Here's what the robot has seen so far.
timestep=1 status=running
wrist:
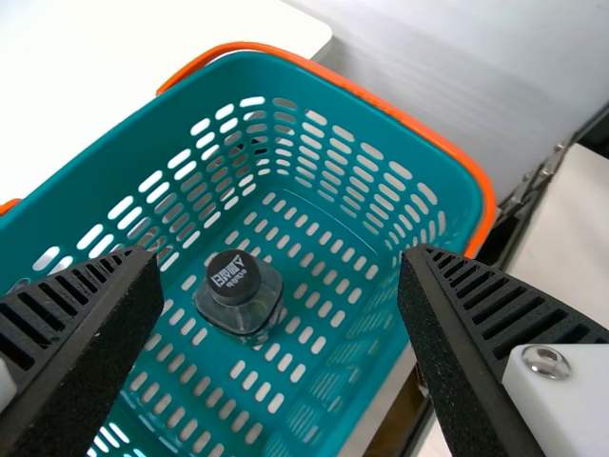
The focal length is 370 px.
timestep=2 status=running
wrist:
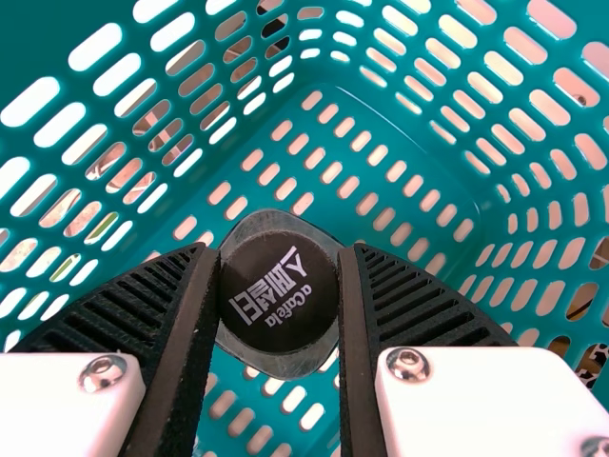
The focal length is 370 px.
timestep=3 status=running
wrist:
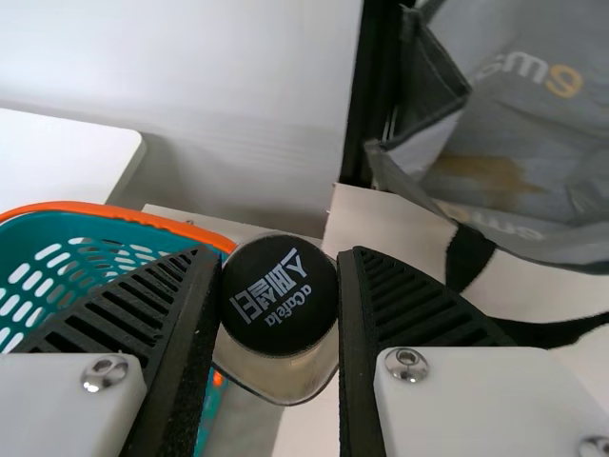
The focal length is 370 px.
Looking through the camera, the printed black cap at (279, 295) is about 11.3 cm away.
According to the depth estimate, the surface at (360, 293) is 10.0 cm from the camera.
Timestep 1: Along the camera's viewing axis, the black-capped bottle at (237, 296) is 26.5 cm out.
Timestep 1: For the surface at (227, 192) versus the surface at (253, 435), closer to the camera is the surface at (253, 435).
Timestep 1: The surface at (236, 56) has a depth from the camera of 32.8 cm.
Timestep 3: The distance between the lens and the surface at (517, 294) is 37.9 cm.
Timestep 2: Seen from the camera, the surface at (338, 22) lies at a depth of 25.3 cm.
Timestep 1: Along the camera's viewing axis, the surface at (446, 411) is 8.2 cm out.
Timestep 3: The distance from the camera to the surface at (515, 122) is 49.2 cm.
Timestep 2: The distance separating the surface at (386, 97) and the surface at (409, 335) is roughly 24.4 cm.
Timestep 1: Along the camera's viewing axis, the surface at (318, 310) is 42.9 cm out.
